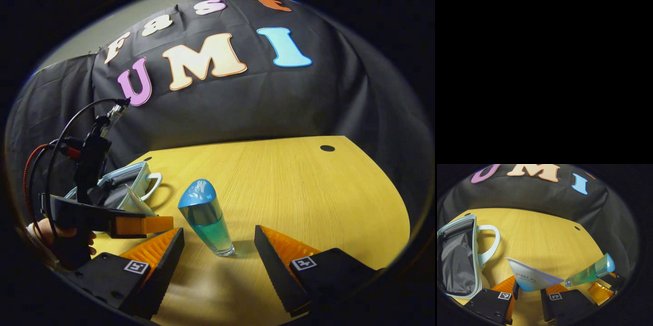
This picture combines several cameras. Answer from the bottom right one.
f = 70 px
I'd like the distance from the camera to the spot at pixel (573, 235). About 0.392 meters from the camera.
How much distance separates the camera from the spot at pixel (473, 258)? Estimated at 0.077 meters.
So how far is the spot at pixel (526, 287) from the spot at pixel (585, 214)? Somewhere around 0.735 meters.
depth from camera for the spot at pixel (526, 287) 0.093 meters.
